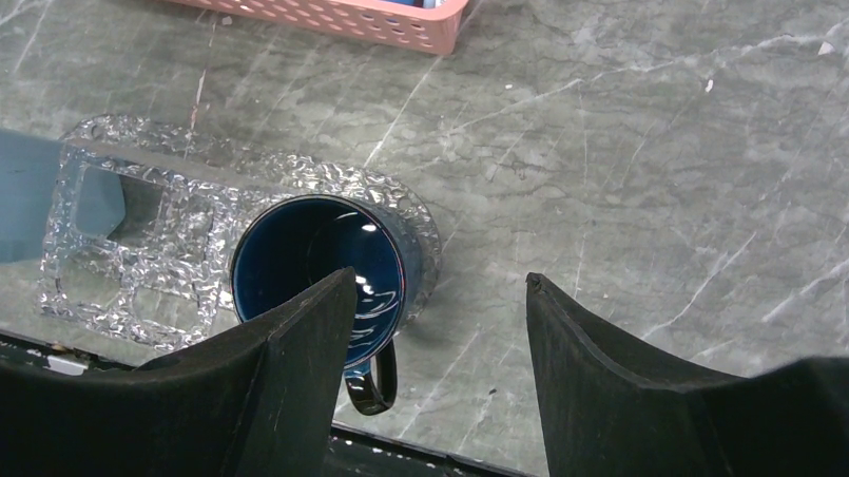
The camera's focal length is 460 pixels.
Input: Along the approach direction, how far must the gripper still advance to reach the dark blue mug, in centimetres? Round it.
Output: 10 cm
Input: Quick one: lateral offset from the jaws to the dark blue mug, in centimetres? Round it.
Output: Left 8 cm
